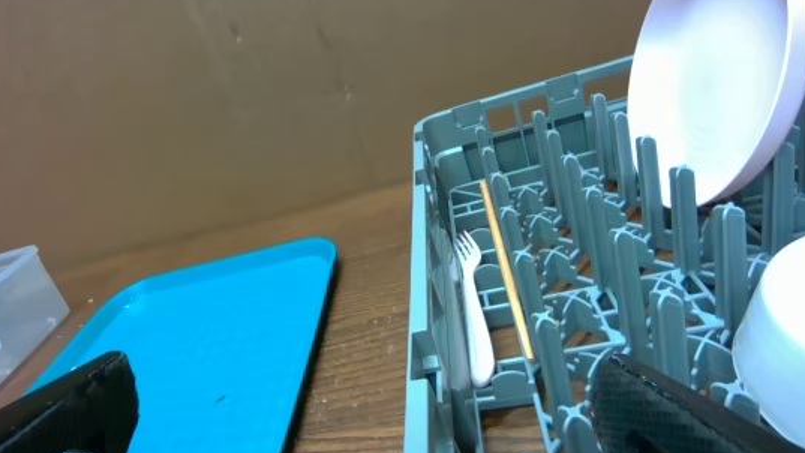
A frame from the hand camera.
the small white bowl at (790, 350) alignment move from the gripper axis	Right by 15.9 cm and down by 5.4 cm
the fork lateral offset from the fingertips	Right by 8.1 cm
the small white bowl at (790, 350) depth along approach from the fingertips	7.0 cm
